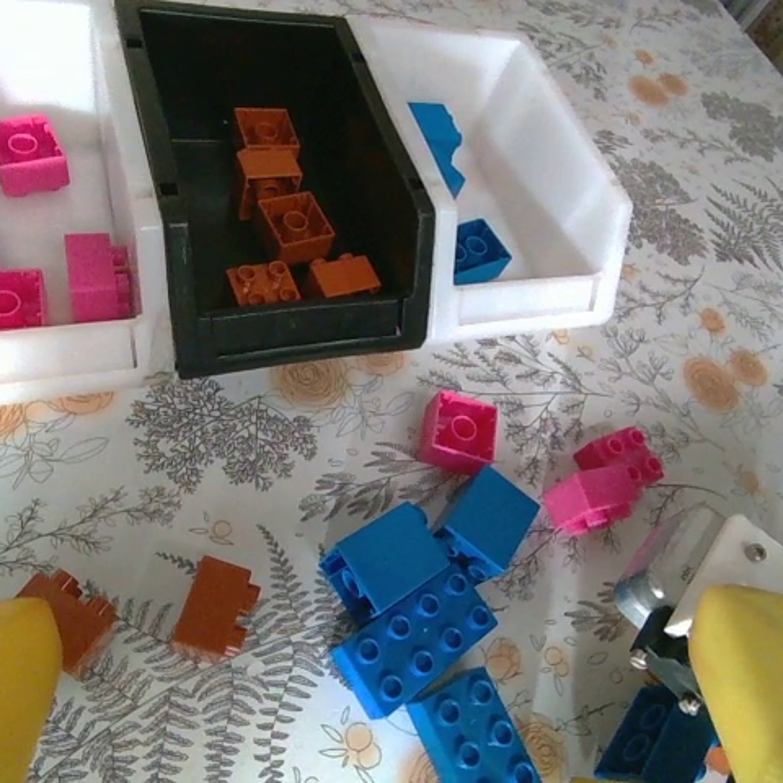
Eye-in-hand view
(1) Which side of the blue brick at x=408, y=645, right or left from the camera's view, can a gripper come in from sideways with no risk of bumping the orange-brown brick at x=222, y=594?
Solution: Right
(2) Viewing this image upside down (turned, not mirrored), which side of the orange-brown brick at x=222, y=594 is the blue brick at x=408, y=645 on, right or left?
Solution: Left
